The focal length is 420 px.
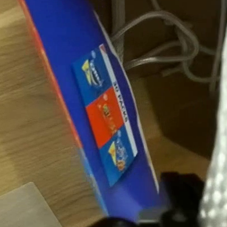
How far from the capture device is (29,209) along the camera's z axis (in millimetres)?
519

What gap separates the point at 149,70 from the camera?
0.460 meters

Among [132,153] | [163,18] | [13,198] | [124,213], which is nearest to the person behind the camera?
[124,213]

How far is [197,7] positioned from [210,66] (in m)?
0.064

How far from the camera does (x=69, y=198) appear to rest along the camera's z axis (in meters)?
0.519

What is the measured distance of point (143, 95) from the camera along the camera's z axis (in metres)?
0.471

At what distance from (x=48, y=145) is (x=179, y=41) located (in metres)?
0.191

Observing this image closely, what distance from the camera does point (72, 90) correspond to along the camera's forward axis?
23.1 cm

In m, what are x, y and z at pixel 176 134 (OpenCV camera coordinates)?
(0.074, 0.026, 0.490)

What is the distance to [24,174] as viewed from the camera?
500mm

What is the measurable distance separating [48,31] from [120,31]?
22.6cm

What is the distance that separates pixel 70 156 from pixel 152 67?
14.5 cm

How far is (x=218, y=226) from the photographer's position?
12.3cm

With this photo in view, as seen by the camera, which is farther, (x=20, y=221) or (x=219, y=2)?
(x=20, y=221)

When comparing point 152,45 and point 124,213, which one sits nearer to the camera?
point 124,213

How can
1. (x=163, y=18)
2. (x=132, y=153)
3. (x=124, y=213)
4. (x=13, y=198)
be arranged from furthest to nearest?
(x=13, y=198) > (x=163, y=18) > (x=132, y=153) > (x=124, y=213)

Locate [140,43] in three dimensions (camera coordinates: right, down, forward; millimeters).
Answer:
(29, -74, 450)

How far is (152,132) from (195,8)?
0.145 metres

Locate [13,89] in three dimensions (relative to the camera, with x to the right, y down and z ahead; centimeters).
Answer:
(-11.1, -2.6, 46.0)

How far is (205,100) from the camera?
0.476m

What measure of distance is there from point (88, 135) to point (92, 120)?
0.034 feet

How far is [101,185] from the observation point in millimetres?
249
